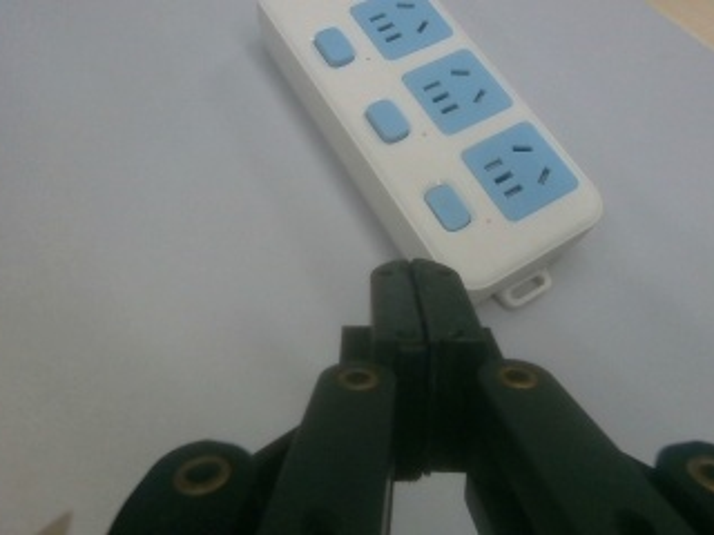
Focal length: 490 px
Is pixel (x=393, y=355) out past 1 in from the camera? (Y/N) -> Y
Depth to the power strip at pixel (x=431, y=139), please. (in inches) Round it. -> 7 in
what depth is pixel (x=634, y=313) at
(in inches) Round it. -> 8 in
What is the Euclidean distance between pixel (x=30, y=435) and the power strip at pixel (x=431, y=139) in inches? Round it. -> 7 in
